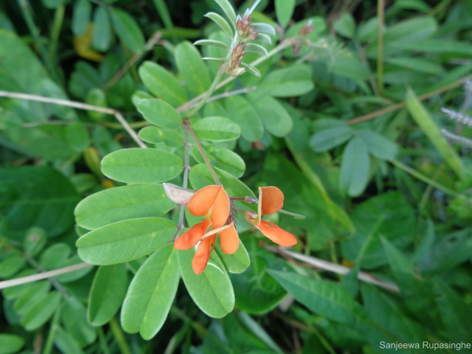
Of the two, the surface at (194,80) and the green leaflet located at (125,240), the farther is the surface at (194,80).
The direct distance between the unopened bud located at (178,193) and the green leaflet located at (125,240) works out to 0.6 inches.
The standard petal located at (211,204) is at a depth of 2.5 inches.
